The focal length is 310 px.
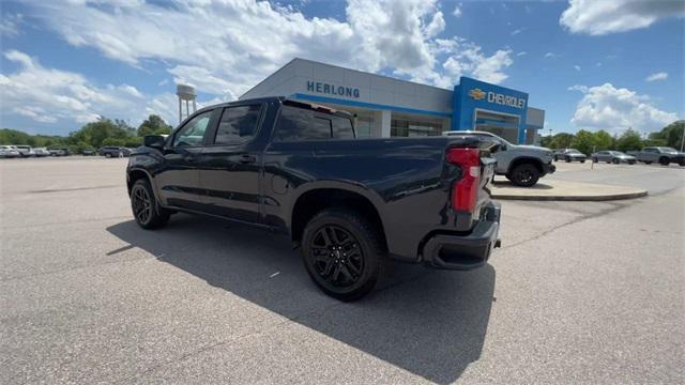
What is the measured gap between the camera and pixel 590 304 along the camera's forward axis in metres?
2.91

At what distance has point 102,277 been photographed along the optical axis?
10.8ft

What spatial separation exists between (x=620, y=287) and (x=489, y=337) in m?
2.00

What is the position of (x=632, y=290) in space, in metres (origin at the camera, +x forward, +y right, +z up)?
(3.21, 2.97, -1.01)

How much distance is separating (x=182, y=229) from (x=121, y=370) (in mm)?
3506

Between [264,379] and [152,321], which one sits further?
[152,321]

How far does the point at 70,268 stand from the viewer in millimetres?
3490

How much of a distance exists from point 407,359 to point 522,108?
125 ft

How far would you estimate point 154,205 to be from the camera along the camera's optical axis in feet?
15.9

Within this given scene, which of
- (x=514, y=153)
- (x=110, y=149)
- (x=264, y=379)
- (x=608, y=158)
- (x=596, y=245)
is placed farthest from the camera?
(x=110, y=149)

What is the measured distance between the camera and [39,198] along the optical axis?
8047 millimetres

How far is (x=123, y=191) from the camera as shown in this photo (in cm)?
932

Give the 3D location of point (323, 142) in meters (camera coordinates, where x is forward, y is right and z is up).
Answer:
(2.92, -0.18, 0.47)

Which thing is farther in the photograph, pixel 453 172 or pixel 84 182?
pixel 84 182

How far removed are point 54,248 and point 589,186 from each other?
13.7 m

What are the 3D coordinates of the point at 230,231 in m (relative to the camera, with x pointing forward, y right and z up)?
(5.09, -1.82, -0.64)

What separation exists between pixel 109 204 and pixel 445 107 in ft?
89.7

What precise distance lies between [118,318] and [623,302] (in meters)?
4.49

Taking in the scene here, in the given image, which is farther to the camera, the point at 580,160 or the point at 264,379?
the point at 580,160

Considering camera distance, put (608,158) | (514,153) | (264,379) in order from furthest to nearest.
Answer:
1. (608,158)
2. (514,153)
3. (264,379)

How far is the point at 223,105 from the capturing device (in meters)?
3.94

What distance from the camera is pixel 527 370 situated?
6.65 ft

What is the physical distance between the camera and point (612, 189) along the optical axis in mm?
9859
